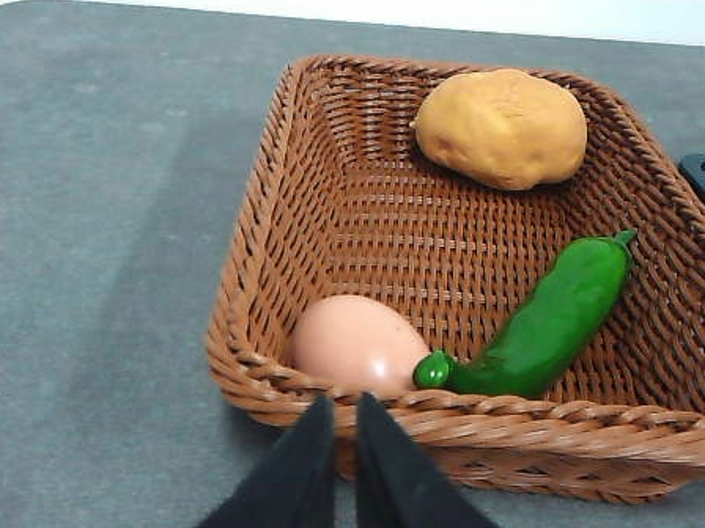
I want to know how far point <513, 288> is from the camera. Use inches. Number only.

13.6

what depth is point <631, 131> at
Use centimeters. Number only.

37.2

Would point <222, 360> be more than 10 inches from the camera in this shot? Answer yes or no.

no

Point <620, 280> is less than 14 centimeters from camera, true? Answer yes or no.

no

